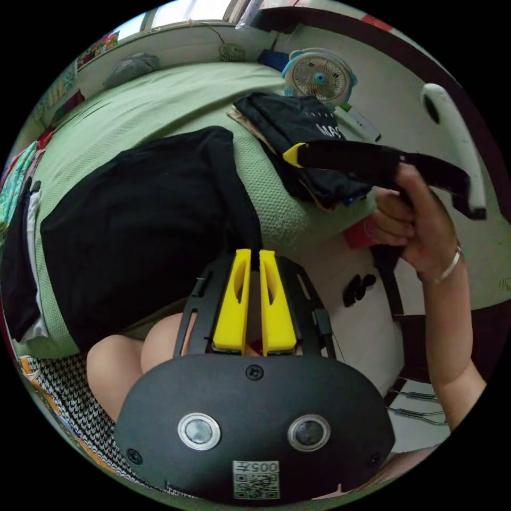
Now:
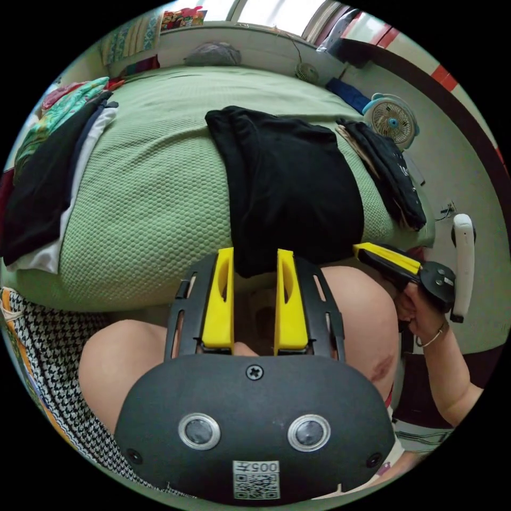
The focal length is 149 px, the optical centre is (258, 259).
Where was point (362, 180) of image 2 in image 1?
[249, 168]
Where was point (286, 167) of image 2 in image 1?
[135, 212]
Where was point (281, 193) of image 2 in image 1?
[130, 246]
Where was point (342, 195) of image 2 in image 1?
[198, 212]
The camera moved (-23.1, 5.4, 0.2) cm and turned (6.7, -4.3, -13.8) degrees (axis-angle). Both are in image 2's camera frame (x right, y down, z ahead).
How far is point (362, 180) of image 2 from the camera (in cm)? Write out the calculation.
Match in image 1: (249, 168)
Lens distortion: too large to triangulate
Depth ≈ 30.4 cm
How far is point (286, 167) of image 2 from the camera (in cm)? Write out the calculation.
Match in image 1: (135, 212)
Lens distortion: too large to triangulate
Depth ≈ 23.1 cm
